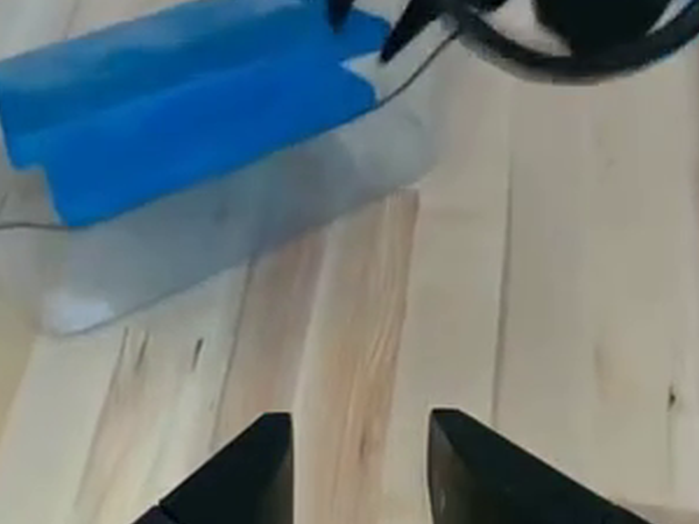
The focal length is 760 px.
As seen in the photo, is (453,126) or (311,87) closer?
(311,87)

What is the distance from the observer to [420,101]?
43.1 cm

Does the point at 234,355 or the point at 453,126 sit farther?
the point at 453,126

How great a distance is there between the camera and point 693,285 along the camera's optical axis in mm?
369

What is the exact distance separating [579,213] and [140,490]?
25.2 centimetres

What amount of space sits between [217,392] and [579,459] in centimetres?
16.3

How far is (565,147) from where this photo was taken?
41.2 centimetres

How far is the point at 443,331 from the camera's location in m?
0.36

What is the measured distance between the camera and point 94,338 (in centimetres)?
35.9

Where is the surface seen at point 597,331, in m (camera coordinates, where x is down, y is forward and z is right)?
(0.033, 0.358, 0.115)

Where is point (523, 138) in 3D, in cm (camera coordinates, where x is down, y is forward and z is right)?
(-6.5, 41.7, 9.2)

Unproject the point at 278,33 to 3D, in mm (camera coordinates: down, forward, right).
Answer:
(-98, 331, -31)

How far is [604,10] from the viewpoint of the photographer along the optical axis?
0.840 ft

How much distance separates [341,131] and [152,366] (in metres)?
0.17

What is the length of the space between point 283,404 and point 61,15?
0.30 metres

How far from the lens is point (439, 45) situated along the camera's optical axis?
44.9 centimetres

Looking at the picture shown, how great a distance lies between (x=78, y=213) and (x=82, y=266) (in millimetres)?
81

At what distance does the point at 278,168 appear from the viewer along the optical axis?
0.41 metres

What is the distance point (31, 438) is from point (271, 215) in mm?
161

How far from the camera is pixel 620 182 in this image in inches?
15.76
